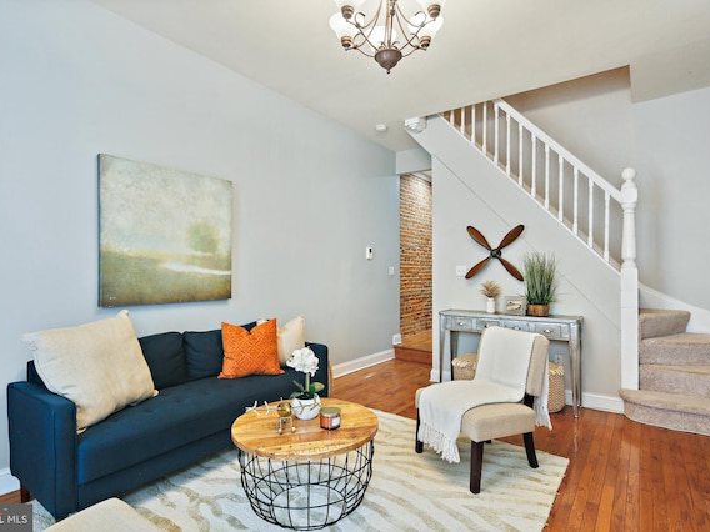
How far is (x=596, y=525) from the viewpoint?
2.02 meters

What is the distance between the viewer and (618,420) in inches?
136

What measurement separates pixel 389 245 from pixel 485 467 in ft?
11.6

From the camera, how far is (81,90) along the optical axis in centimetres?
261

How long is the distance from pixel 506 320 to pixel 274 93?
3.17 m

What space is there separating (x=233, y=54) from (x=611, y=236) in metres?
4.21

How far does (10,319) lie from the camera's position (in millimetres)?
2283

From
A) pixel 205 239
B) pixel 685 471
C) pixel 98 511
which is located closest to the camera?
pixel 98 511

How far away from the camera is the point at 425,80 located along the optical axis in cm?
368

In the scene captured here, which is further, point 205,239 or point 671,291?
point 671,291

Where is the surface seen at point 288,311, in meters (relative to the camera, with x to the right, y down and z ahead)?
(-0.69, 0.47, 4.14)

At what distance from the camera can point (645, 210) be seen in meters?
4.29

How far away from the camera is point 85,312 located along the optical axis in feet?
8.54

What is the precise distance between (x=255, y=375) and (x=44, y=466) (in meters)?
1.39

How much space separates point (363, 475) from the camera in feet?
8.11

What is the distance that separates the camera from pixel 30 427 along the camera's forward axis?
1977 mm

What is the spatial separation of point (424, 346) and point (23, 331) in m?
4.49

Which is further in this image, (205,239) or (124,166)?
(205,239)

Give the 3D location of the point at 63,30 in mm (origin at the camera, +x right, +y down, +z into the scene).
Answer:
(-1844, -1488, 2522)

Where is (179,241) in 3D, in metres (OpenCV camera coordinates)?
(-1.36, -0.19, 3.10)

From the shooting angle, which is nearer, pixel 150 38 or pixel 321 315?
pixel 150 38

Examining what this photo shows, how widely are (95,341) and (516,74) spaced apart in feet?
12.5

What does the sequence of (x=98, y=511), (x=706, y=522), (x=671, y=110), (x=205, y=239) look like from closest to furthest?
(x=98, y=511)
(x=706, y=522)
(x=205, y=239)
(x=671, y=110)
